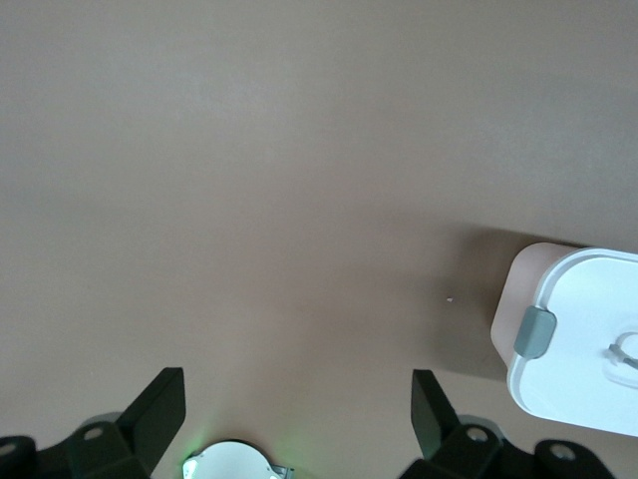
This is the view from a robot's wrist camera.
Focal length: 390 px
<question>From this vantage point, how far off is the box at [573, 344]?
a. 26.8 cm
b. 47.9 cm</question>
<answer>b</answer>
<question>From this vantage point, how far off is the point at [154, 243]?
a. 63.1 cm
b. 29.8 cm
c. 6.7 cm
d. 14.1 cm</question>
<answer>a</answer>
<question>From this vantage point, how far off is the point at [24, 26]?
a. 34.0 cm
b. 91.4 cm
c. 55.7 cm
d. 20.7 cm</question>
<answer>c</answer>
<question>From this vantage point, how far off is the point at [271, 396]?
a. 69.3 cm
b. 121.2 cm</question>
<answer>a</answer>
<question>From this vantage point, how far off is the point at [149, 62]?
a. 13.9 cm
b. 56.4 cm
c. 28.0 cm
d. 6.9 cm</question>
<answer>b</answer>
